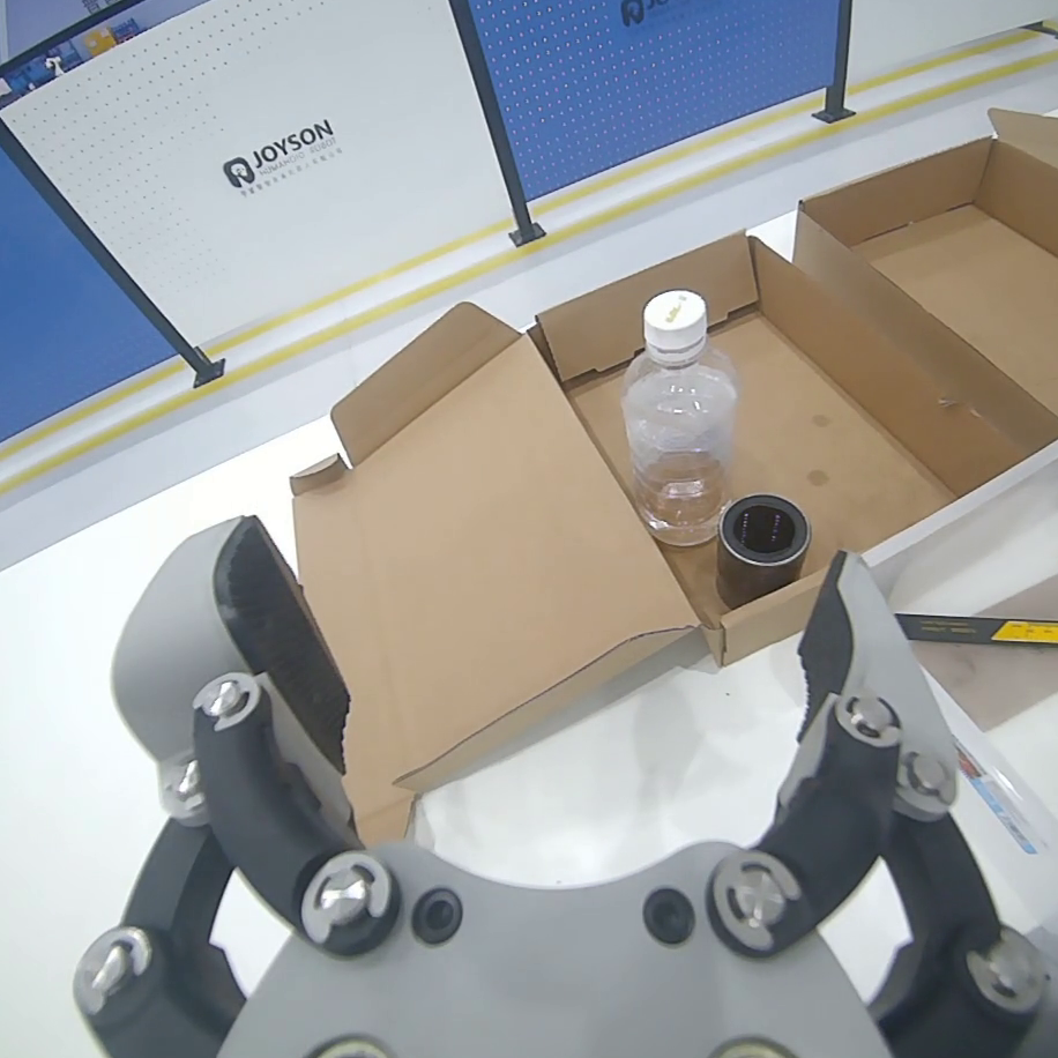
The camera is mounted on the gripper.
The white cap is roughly 2.9 cm across.
